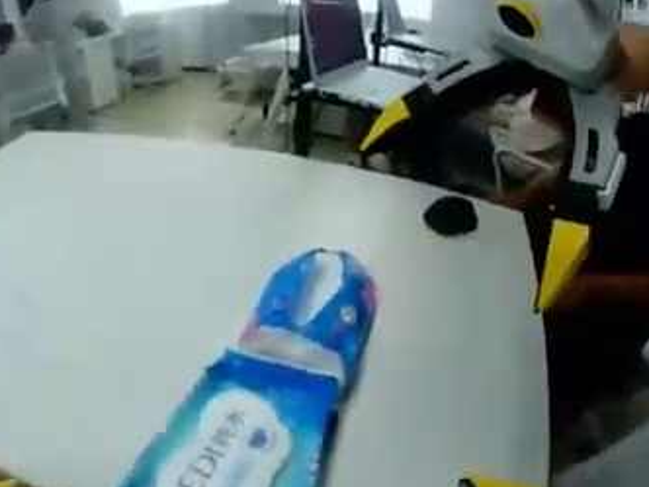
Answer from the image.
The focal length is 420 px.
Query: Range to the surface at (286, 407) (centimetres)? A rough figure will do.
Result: 29 centimetres.
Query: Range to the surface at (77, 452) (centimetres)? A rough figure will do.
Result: 25 centimetres.
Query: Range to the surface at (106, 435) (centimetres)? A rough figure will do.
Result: 27 centimetres.
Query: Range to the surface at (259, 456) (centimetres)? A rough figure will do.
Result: 25 centimetres.
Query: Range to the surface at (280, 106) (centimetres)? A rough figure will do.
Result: 233 centimetres.
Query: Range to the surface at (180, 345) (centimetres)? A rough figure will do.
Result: 37 centimetres.
